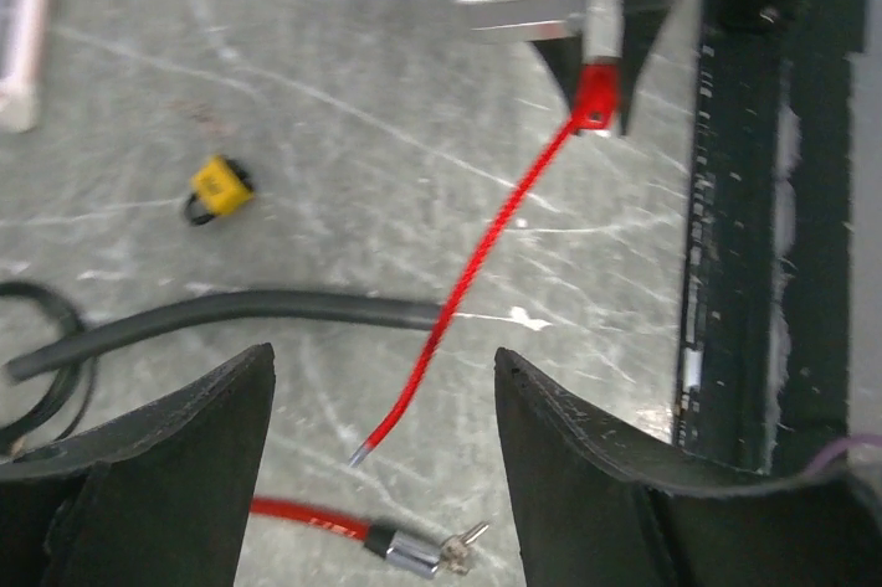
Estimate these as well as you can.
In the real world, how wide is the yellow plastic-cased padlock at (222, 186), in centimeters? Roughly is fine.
Somewhere near 5 cm.

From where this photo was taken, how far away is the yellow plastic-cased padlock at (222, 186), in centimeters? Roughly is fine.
Its depth is about 48 cm.

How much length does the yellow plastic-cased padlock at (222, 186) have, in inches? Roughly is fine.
About 3 in, I think.

